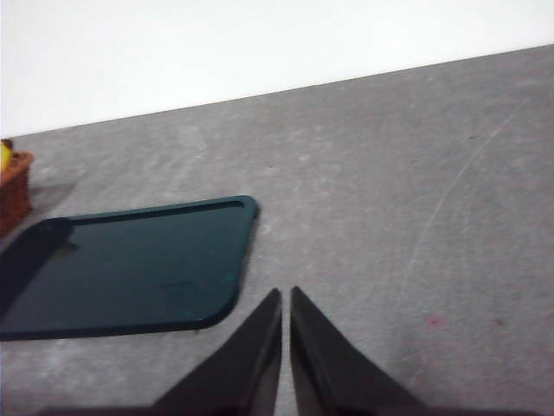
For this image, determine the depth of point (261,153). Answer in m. 0.506 meters
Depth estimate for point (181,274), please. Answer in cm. 32.9 centimeters
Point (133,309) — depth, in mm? 304 millimeters
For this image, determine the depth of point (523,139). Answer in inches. 16.0 inches
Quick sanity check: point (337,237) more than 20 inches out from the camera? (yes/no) no
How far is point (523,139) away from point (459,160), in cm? 7.4 centimeters
